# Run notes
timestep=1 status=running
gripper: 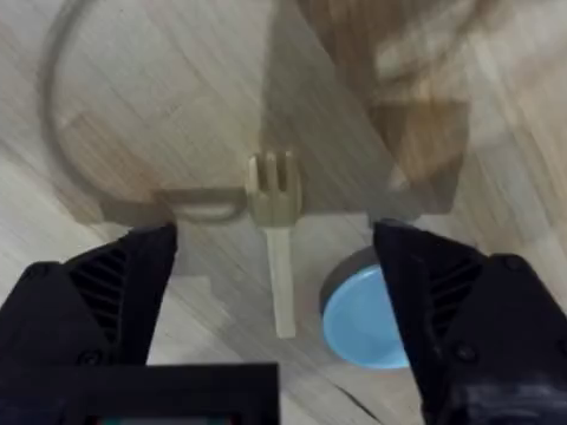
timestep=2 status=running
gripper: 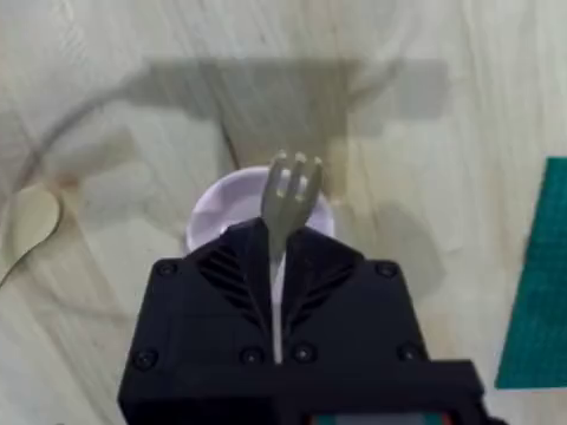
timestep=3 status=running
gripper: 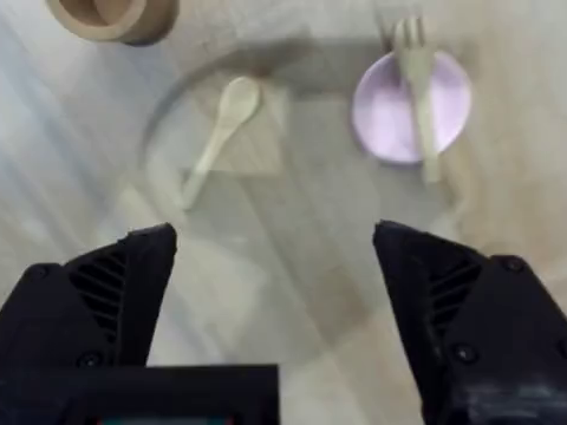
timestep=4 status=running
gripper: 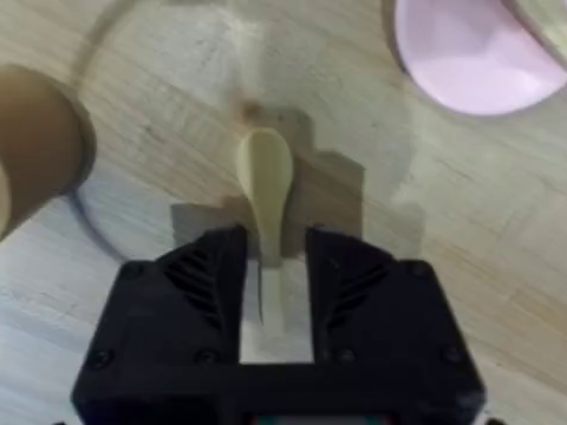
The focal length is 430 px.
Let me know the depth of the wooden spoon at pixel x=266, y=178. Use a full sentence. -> The photo places the wooden spoon at pixel x=266, y=178 at a depth of 20.2 centimeters.
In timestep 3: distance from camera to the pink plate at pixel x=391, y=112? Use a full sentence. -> Measured from the camera, the pink plate at pixel x=391, y=112 is 30.6 centimeters away.
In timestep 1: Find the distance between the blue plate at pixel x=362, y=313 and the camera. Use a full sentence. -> Along the camera's viewing axis, the blue plate at pixel x=362, y=313 is 23.5 centimeters out.
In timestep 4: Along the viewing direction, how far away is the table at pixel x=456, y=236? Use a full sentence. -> The camera's distance to the table at pixel x=456, y=236 comes out to 21.1 centimeters.
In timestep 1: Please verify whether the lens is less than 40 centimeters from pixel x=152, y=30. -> yes
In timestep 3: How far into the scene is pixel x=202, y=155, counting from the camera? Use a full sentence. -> The distance between the lens and pixel x=202, y=155 is 32.1 centimeters.
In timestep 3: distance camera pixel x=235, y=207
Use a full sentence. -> The estimated depth of pixel x=235, y=207 from the camera is 33.8 centimeters.
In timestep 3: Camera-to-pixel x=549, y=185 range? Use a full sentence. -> The scene depth at pixel x=549, y=185 is 33.3 centimeters.
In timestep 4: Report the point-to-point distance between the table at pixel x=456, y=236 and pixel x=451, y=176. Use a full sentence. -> The table at pixel x=456, y=236 and pixel x=451, y=176 sit about 3.2 centimeters from each other.
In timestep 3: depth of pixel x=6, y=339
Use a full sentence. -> The distance between the lens and pixel x=6, y=339 is 11.6 centimeters.
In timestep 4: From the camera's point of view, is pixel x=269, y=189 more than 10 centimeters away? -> yes
